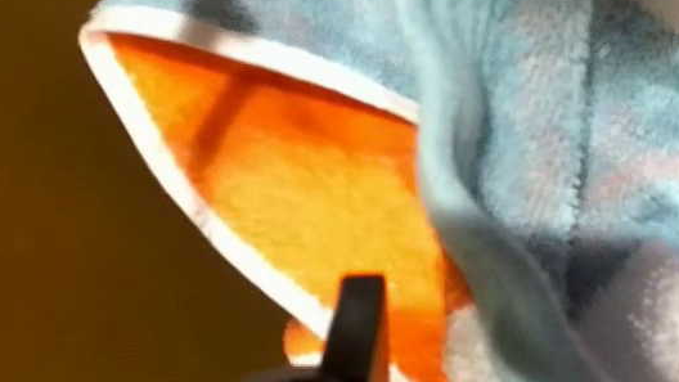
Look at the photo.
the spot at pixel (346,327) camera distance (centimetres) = 13.8
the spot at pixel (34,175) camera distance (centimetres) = 29.3
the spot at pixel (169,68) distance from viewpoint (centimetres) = 28.7
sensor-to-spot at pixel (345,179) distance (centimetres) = 25.5
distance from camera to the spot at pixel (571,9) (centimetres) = 16.6
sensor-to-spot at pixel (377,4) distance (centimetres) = 27.2
